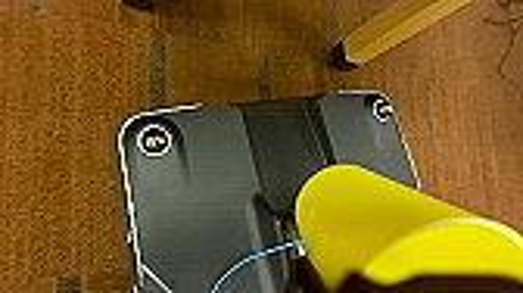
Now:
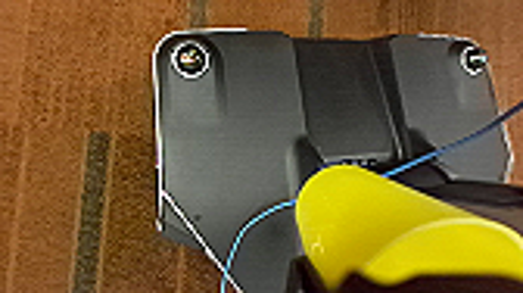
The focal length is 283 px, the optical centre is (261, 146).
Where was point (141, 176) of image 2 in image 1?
out of view
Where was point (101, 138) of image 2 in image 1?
[71, 283]
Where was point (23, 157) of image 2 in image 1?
out of view
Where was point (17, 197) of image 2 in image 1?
out of view
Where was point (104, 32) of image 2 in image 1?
[65, 175]
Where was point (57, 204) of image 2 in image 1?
out of view
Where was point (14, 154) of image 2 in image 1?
out of view
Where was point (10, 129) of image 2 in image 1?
out of view
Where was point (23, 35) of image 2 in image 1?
out of view
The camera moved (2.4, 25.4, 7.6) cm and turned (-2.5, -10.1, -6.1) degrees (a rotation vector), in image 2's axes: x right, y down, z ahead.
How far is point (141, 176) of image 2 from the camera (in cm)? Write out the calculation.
Same point in image 1: out of view, so can't triangulate
Estimated depth ~ 64.9 cm
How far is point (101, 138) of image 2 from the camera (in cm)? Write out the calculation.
Same point in image 1: (71, 283)
Lens distortion: small
Without the rotation = (71, 283) rotated by (2.5, 10.1, 6.1) degrees = (128, 240)
Parallax in y = 240 - 138 = 102 px
Pixels from centre = 240 - 146 = 94 px
Depth = (focal length * move down - pixels from centre * move ahead) / parallax = (283 * 25.4 - 94 * 7.6) / 102 = (7188.2 - 714.4) / 102 = 6473.8 / 102 = 63.5 cm
